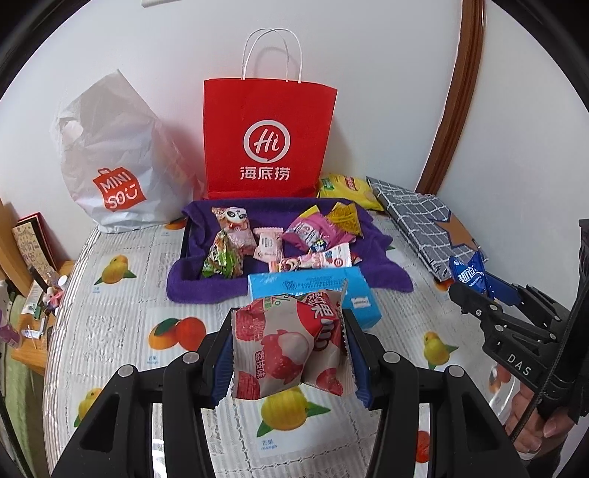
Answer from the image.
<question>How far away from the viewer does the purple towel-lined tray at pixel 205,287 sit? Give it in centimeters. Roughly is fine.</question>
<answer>Roughly 28 cm.</answer>
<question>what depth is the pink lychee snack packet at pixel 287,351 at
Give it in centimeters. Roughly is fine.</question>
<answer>That's 8 cm.</answer>
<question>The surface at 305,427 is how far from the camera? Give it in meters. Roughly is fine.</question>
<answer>It's roughly 0.18 m from the lens.</answer>
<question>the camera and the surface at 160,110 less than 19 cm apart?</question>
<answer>No.</answer>
